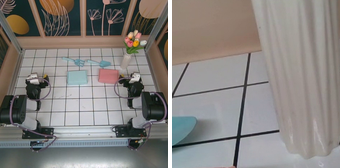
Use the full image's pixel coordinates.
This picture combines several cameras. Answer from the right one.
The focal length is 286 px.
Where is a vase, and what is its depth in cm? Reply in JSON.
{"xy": [297, 45], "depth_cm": 18.7}
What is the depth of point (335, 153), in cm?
25.6
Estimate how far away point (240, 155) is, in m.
0.270
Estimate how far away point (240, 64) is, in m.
0.422
